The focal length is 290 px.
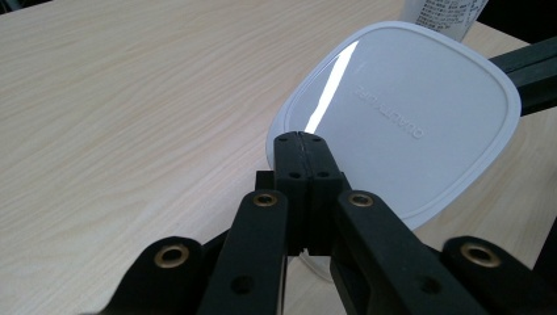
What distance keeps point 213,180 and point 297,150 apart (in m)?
0.16

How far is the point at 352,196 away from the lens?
76mm

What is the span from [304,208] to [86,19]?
0.43m

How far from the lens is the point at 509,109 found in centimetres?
9.0

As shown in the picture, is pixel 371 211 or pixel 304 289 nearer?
pixel 371 211

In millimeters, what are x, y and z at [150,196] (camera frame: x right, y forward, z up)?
(-103, 228, -31)

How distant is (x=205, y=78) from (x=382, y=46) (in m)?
0.24

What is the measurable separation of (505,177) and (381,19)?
0.898 ft

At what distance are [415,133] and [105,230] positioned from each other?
217 mm

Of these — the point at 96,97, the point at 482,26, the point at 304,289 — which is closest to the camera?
the point at 304,289

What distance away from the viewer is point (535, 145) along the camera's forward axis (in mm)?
286

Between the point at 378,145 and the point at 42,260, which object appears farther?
the point at 42,260

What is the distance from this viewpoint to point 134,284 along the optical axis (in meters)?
0.05

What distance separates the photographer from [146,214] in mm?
219

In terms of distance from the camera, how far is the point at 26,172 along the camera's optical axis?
0.769 ft

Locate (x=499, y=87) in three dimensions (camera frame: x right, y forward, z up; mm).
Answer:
(72, 92, 23)

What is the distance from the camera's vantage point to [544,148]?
0.932ft

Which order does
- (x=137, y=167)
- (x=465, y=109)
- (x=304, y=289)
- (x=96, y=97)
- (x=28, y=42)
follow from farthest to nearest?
1. (x=28, y=42)
2. (x=96, y=97)
3. (x=137, y=167)
4. (x=304, y=289)
5. (x=465, y=109)

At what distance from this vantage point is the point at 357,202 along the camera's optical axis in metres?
0.07

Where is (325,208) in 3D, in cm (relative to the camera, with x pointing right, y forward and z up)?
(1.3, 8.2, -1.4)

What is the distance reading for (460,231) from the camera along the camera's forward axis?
8.91 inches

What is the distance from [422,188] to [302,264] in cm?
13.2

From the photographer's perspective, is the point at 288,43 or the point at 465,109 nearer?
the point at 465,109
